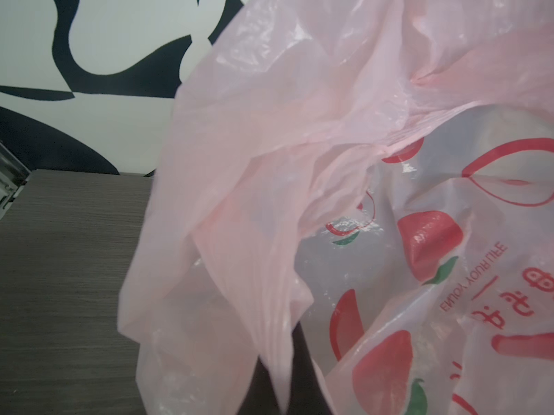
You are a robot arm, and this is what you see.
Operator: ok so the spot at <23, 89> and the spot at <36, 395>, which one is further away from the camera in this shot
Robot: spot at <23, 89>
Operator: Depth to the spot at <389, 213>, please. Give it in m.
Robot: 0.194
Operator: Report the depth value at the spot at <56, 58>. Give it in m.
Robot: 0.248
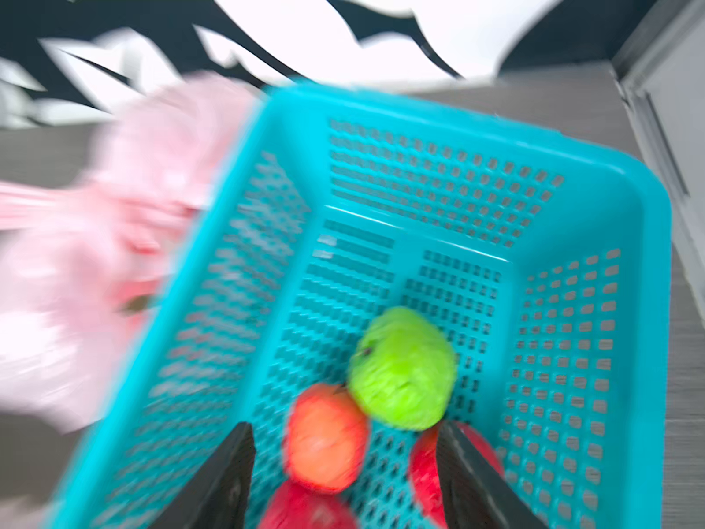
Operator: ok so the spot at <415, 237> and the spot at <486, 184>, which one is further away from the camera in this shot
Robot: spot at <415, 237>
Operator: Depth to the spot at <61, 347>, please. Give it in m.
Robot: 0.183
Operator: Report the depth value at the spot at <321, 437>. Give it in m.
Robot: 0.191
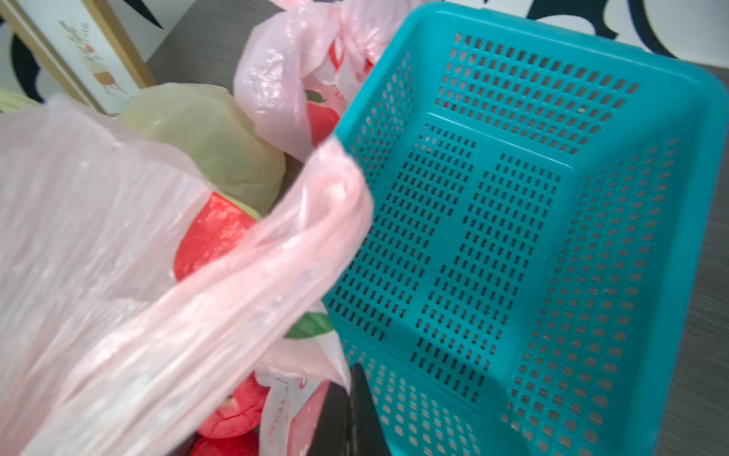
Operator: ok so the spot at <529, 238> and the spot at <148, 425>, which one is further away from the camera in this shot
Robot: spot at <529, 238>
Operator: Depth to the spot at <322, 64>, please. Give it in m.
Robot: 0.262
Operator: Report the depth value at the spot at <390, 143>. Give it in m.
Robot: 0.304
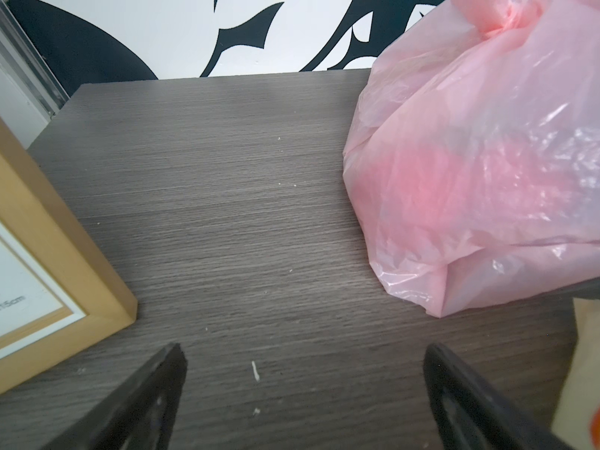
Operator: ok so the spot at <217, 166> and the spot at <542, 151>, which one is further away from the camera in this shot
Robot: spot at <217, 166>
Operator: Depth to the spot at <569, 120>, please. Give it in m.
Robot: 0.096
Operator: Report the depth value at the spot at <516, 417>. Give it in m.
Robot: 0.063
